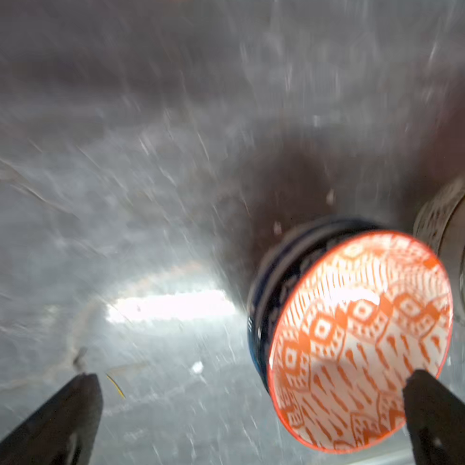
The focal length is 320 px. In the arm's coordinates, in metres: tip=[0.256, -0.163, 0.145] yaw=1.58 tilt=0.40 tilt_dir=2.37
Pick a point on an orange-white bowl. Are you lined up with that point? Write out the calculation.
Orange-white bowl: pixel (365, 320)
Spot straight below the gripper: (194, 247)
Error right in the image: about 0.088 m
Error up in the image: about -0.027 m
Image right, in the arm's axes = (cos(yaw), sin(yaw)) = (cos(1.58), sin(1.58)) = (-0.009, 1.000)
Image up, in the arm's axes = (-sin(yaw), cos(yaw)) = (-1.000, -0.009)
Move = error right * image right + error up * image up = 0.088 * (-0.009, 1.000) + (-0.027) * (-1.000, -0.009) = (0.026, 0.088) m
Target = tip + move = (0.256, -0.163) + (0.026, 0.088) = (0.282, -0.075) m
Distance to move = sqrt(0.026^2 + 0.088^2) = 0.092 m
Lined up (within 0.02 m)? 0.092 >= 0.02, so no
